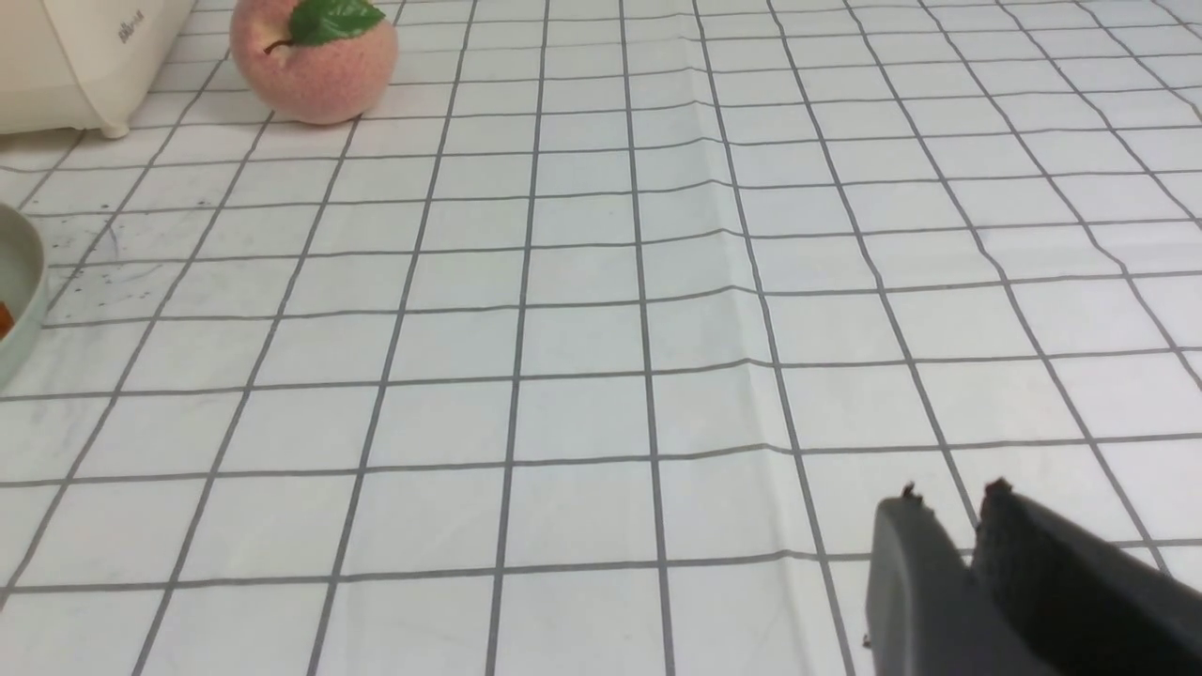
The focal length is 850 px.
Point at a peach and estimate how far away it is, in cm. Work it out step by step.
Position in the image: (315, 60)
Edge pixels: (236, 62), (395, 62)
Size in the image = 395 - 236 = 159 px
Real size ≈ 7.5 cm
Depth = focal length × real size / size in the image = 850 × 7.5 / 159 = 40.1 cm
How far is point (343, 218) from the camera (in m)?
0.390
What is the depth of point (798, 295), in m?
0.342
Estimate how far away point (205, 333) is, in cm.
33.5
